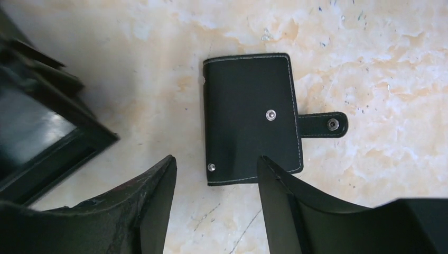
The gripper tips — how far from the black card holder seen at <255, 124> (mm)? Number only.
57
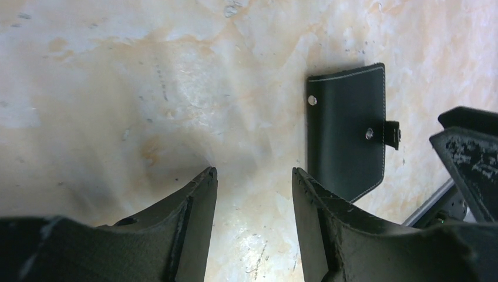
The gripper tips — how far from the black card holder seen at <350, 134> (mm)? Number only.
88
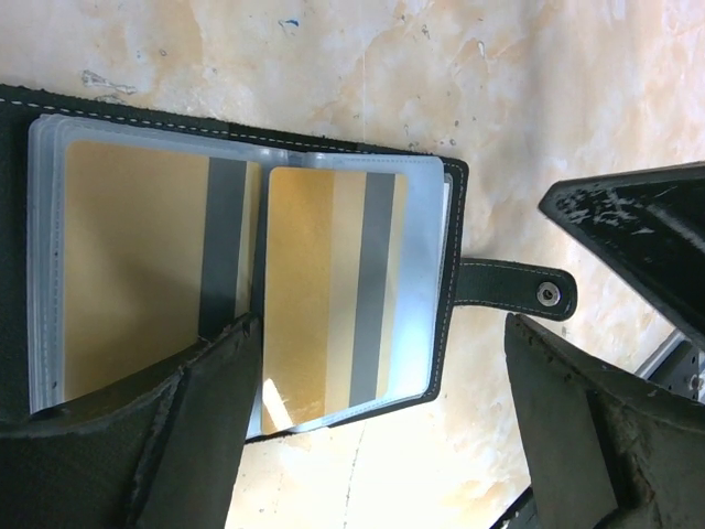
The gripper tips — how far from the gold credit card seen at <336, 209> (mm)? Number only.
40
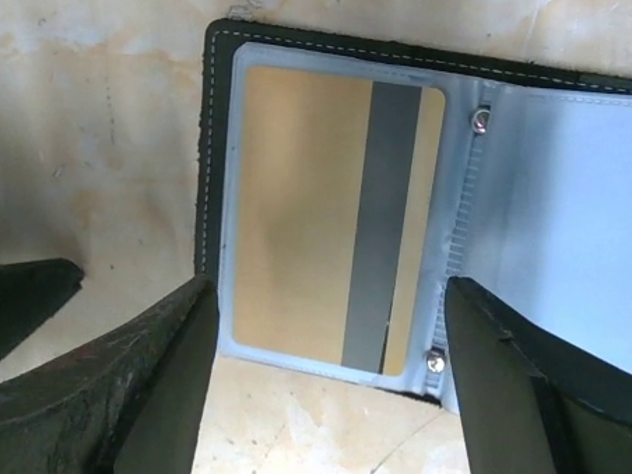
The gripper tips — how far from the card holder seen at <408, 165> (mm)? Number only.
38
